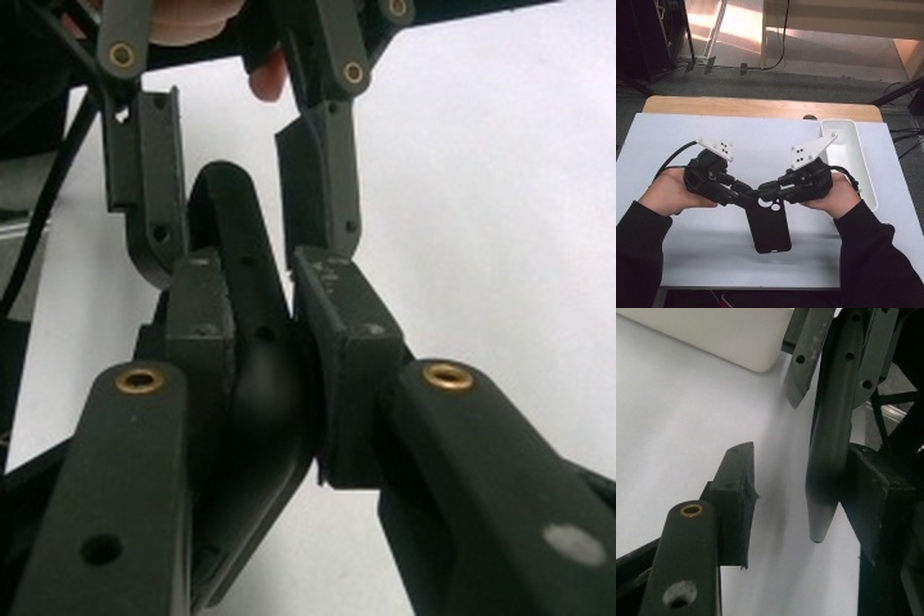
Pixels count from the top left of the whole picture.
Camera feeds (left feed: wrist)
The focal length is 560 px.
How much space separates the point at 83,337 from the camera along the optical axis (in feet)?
0.98

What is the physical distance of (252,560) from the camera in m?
0.23

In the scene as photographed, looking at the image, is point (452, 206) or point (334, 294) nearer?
point (334, 294)

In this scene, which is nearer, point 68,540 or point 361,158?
point 68,540

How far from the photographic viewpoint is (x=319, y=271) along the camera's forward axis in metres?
0.10

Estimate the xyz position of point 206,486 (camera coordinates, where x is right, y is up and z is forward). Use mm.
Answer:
(-16, -28, 86)

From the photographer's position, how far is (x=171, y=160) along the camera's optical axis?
109mm

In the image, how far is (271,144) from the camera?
1.298ft

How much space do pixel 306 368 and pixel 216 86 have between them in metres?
0.41

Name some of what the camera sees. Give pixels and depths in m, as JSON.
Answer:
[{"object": "case", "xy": [249, 347], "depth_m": 0.091}]

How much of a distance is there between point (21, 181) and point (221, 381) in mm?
1405

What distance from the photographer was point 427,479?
6.7cm

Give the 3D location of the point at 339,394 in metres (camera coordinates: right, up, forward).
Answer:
(0.004, -0.012, 0.082)

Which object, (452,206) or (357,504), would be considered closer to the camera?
(357,504)

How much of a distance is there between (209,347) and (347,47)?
9.2 centimetres

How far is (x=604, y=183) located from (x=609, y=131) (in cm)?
5.1

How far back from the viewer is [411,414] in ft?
0.24

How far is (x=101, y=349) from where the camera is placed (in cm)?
29.5
